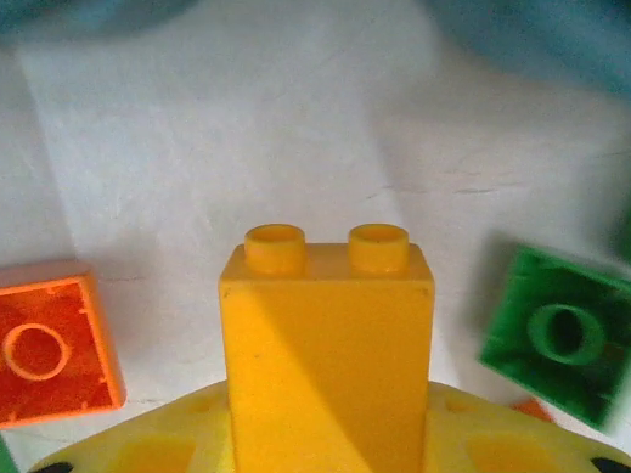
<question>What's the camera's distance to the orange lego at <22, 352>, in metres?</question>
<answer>0.106</answer>
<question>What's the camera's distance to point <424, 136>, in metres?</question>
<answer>0.116</answer>
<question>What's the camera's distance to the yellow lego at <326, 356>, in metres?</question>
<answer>0.071</answer>
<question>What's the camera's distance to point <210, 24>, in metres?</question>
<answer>0.110</answer>
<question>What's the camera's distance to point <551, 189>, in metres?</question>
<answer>0.119</answer>
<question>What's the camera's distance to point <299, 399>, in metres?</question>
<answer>0.073</answer>
